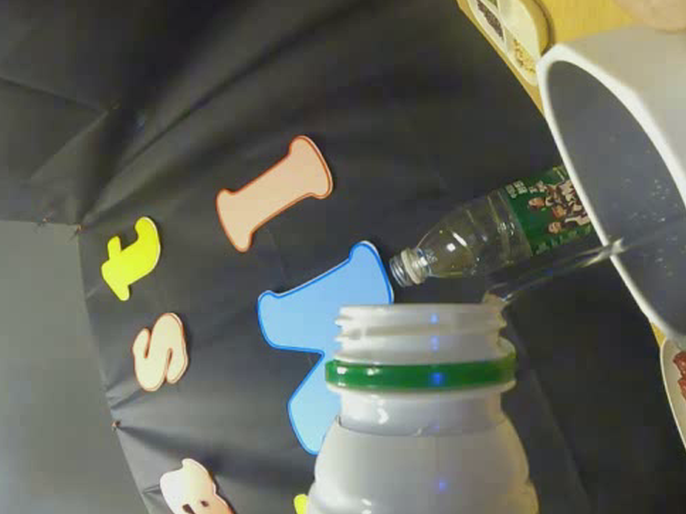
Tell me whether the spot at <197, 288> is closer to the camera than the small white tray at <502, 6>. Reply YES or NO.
NO.
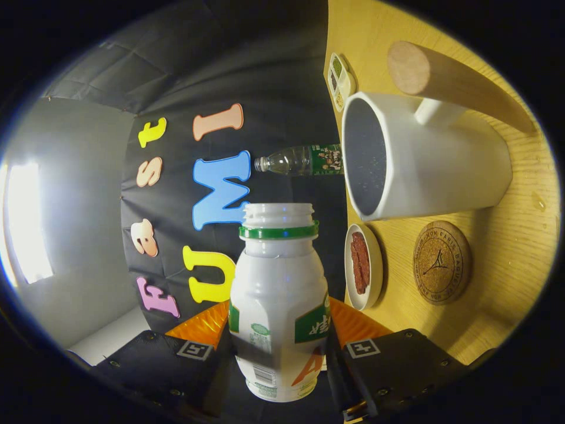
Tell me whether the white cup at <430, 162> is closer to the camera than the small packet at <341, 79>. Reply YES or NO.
YES.
